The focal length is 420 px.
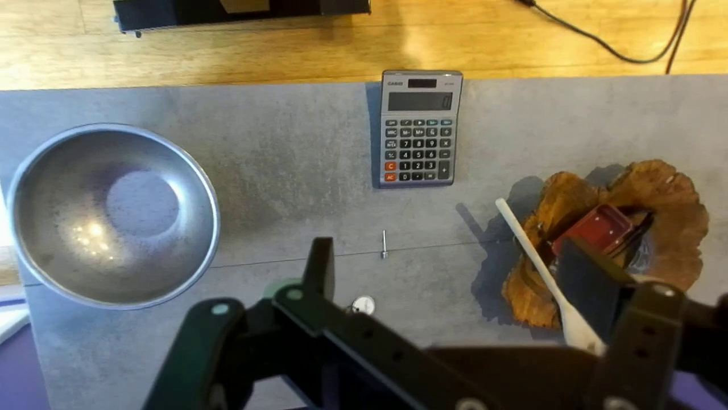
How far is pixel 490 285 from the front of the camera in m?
0.616

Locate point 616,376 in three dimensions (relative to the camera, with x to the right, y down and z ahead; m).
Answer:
(0.045, 0.031, 0.076)

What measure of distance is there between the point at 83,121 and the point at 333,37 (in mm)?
888

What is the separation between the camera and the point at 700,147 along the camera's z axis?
0.629 meters

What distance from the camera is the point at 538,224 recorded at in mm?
566

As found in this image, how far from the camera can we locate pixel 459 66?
1.321 metres

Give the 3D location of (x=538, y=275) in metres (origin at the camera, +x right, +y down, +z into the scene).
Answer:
(0.229, 0.091, 0.558)

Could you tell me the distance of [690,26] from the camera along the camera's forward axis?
1436mm

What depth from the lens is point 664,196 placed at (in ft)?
1.888

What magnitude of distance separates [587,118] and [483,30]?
2.772 ft

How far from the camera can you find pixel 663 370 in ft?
0.260

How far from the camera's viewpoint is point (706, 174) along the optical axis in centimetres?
64.2

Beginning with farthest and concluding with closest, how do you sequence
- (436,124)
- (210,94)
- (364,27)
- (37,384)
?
(364,27) > (37,384) > (436,124) > (210,94)

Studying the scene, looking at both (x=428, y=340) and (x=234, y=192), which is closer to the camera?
(x=234, y=192)

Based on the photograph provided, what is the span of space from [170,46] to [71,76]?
0.888ft

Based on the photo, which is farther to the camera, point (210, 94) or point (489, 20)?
point (489, 20)

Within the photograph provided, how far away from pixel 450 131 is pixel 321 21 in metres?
0.842
